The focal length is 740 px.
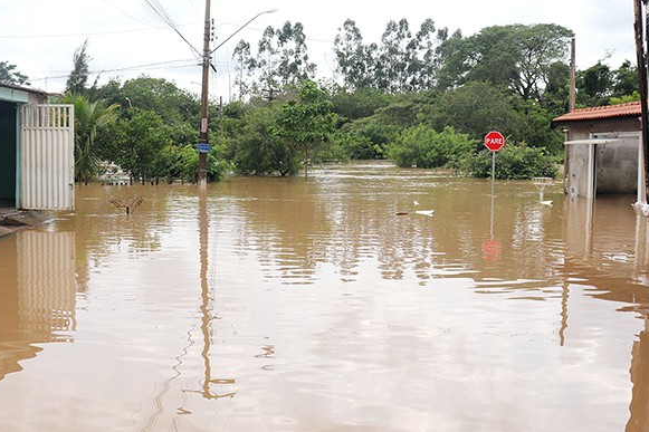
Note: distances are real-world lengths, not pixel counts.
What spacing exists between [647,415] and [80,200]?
19966 mm

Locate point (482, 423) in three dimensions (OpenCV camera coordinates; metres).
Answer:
(1.03, 1.35, 4.90)

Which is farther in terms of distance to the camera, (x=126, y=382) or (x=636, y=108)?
(x=636, y=108)

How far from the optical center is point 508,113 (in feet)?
174

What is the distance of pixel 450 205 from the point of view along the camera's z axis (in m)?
22.2

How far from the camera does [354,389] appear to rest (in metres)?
5.55

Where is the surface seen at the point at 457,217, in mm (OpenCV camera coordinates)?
(3333, 26, 18724)

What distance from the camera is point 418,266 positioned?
1117cm

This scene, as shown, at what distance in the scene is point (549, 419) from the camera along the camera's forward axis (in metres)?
4.99

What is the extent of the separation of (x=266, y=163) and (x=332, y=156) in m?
11.2

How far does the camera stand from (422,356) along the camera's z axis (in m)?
6.41

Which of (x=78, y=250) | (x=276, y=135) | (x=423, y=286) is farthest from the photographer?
(x=276, y=135)

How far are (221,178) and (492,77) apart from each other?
34.0 meters

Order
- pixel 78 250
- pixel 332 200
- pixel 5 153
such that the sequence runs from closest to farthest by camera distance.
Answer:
pixel 78 250 → pixel 5 153 → pixel 332 200

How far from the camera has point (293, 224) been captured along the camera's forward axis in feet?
54.4

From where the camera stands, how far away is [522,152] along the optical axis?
40.4 metres

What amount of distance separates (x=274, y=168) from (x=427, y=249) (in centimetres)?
2667

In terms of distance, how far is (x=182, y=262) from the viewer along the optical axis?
1123 cm

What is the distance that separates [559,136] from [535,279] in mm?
46488

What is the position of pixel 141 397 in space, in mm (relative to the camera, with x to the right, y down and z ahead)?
(-1302, 1293, 5304)

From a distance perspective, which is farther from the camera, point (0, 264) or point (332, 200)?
point (332, 200)

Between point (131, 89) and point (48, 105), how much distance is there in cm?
4517

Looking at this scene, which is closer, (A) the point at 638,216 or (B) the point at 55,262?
(B) the point at 55,262
